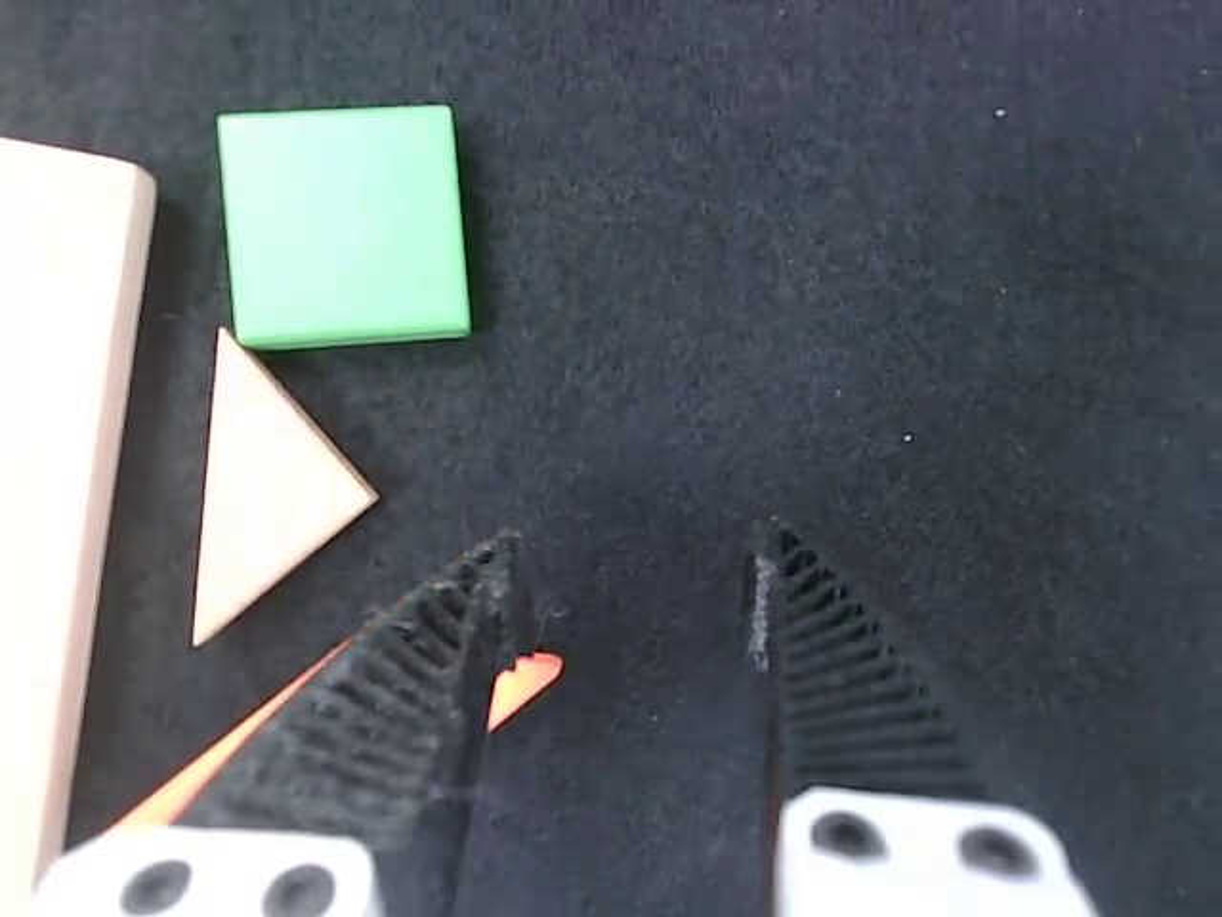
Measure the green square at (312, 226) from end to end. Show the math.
True size: about 3.6 cm
Edges: (227, 233), (461, 216)
Apparent size = sqrt((461 - 227)^2 + (233 - 216)^2) = 235 px
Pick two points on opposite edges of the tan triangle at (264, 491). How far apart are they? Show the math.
True size: about 2.5 cm
Edges: (204, 486), (374, 500)
Apparent size = sqrt((374 - 204)^2 + (500 - 486)^2) = 171 px
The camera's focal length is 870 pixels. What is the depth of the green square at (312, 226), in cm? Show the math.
Distance = focal length * true size / apparent size = 870 * 3.6 / 235 = 13.3 cm
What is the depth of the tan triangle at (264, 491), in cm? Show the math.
Distance = focal length * true size / apparent size = 870 * 2.5 / 171 = 12.7 cm
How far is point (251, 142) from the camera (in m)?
0.135
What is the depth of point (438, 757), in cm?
8.9
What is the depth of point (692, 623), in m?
0.152
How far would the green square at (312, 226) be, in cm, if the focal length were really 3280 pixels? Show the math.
Distance = focal length * true size / apparent size = 3280 * 3.6 / 235 = 50.2 cm
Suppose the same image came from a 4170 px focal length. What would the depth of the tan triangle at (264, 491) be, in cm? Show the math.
Distance = focal length * true size / apparent size = 4170 * 2.5 / 171 = 61.0 cm
